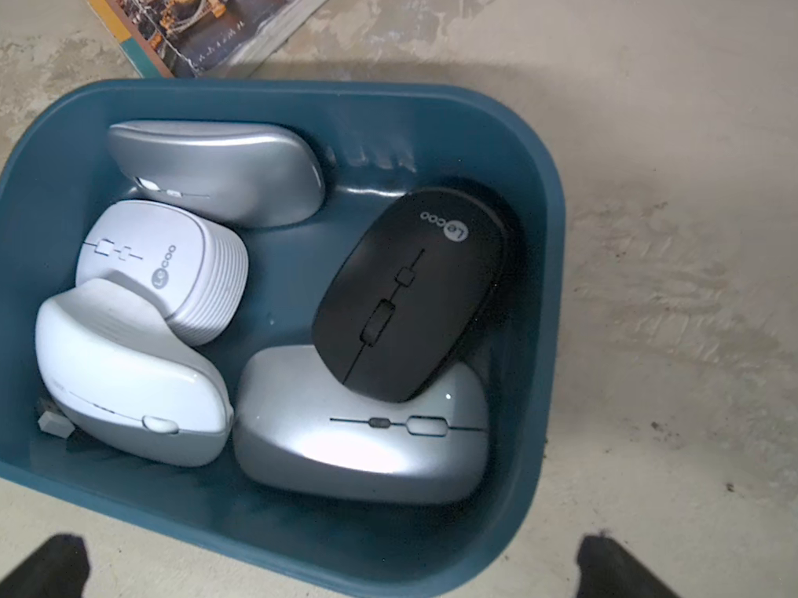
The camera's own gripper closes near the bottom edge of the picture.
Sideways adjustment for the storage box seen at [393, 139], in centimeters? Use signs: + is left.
-2.6
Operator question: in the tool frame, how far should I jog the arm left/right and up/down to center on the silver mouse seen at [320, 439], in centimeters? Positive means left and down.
(0.5, 6.6)
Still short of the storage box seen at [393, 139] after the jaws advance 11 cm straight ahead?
Yes.
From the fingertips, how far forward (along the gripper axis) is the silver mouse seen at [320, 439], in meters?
0.101
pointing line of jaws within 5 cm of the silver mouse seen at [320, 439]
No.
